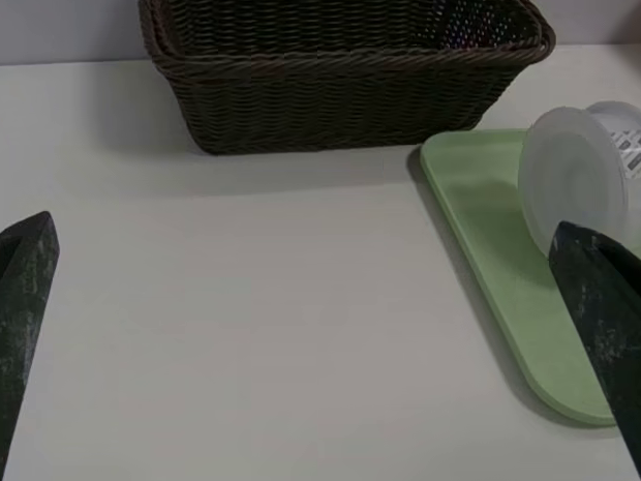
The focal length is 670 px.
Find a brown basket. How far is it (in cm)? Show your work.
Location: (377, 67)
Edge pixels: (148, 51), (553, 34)
Size in pixels = √((553 - 148)² + (51 - 34)²) = 405 px
True size ≈ 29.0 cm
Depth = focal length × true size / size in pixels = 670 × 29.0 / 405 = 48.0 cm
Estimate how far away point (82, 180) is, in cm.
50.7
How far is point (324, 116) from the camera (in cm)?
50.4
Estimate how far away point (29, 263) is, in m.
0.108
